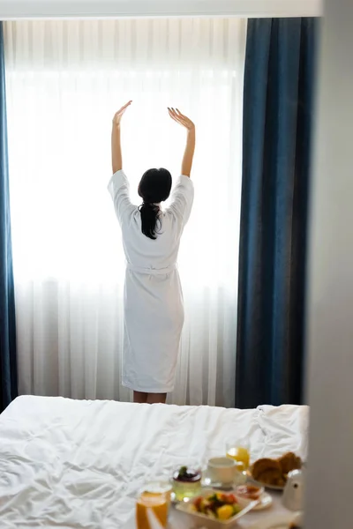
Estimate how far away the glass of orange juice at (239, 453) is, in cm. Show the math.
Opposite edges: (240, 439), (241, 471)
Actual size ≈ 10.1 cm
Apparent size = √((241 - 240)² + (471 - 439)²) = 32 px
Focal length ≈ 620 px
Depth = focal length · actual size / apparent size = 620 · 10.1 / 32 = 195.7 cm
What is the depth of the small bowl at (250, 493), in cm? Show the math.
Opposite edges: (236, 487), (262, 495)
Actual size ≈ 7.4 cm
Apparent size = √((262 - 236)² + (495 - 487)²) = 27 px
Depth = focal length · actual size / apparent size = 620 · 7.4 / 27 = 169.9 cm
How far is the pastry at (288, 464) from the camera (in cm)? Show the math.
Opposite edges: (281, 468), (300, 458)
Actual size ≈ 6.5 cm
Apparent size = √((300 - 281)² + (468 - 458)²) = 21 px
Depth = focal length · actual size / apparent size = 620 · 6.5 / 21 = 191.9 cm
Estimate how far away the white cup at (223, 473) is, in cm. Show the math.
Opposite edges: (207, 471), (237, 471)
Actual size ≈ 8.6 cm
Apparent size = 237 - 207 = 30 px
Depth = focal length · actual size / apparent size = 620 · 8.6 / 30 = 177.7 cm
